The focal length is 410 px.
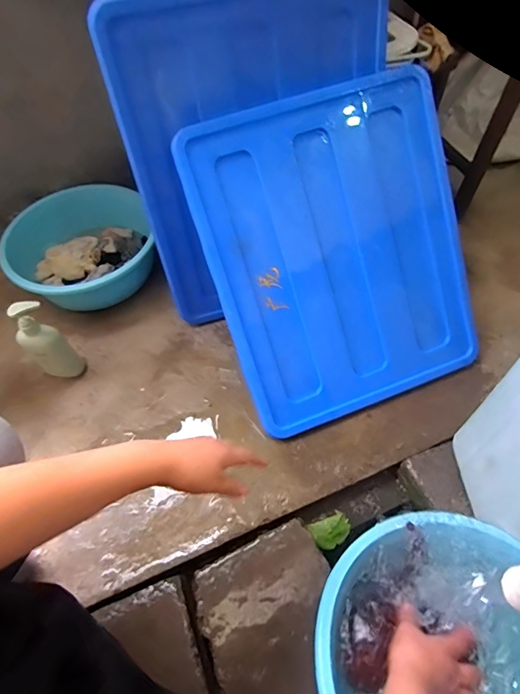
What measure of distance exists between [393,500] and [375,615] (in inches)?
10.30

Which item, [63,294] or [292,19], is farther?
[63,294]

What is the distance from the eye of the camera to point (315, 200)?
76.3 centimetres

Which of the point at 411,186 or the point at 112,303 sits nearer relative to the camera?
the point at 411,186

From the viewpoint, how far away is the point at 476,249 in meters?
1.067

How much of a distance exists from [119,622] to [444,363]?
759 millimetres

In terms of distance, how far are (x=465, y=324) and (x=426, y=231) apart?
8.48 inches

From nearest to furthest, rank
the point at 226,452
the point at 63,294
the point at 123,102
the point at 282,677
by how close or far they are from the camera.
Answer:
the point at 226,452 < the point at 282,677 < the point at 123,102 < the point at 63,294

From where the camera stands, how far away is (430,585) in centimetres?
55.2

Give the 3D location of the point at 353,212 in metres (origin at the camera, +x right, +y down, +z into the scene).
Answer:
(0.177, -0.254, 0.772)

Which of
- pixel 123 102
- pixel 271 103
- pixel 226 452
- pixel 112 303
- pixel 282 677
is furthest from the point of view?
pixel 112 303

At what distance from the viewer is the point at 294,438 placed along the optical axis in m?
0.813

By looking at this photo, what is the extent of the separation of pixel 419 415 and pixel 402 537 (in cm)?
30.2

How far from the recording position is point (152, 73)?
654 mm

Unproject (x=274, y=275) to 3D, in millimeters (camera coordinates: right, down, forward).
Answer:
(28, -137, 779)

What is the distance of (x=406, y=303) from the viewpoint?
0.841m

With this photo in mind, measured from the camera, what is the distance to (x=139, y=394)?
2.851ft

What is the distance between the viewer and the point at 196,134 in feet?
2.344

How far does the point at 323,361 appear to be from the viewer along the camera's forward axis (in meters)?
0.822

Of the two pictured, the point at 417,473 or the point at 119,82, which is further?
the point at 417,473

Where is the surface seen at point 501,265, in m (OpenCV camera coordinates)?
(0.615, -0.207, 1.037)

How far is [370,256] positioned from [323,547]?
557 mm

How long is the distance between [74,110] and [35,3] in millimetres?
194
